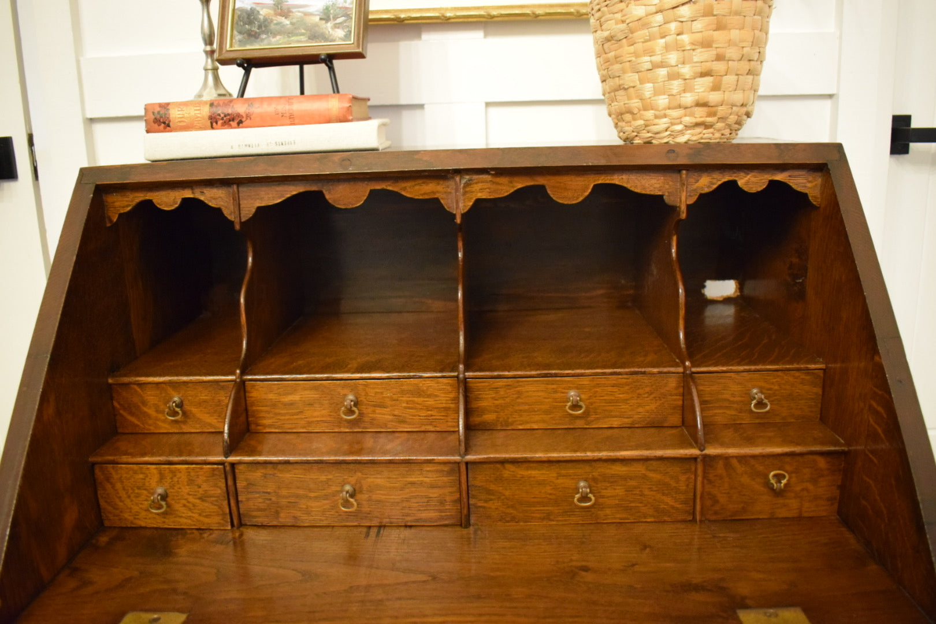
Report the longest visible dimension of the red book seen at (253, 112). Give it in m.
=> 0.220 m.
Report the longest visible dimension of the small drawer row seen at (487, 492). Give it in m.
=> 0.745 m.
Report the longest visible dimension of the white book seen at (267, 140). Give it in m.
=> 0.241 m.
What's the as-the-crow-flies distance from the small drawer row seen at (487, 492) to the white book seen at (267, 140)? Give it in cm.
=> 41.7 cm.
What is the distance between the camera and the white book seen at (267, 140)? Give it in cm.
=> 82.4 cm.
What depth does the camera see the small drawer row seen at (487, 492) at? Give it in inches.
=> 32.9 in.
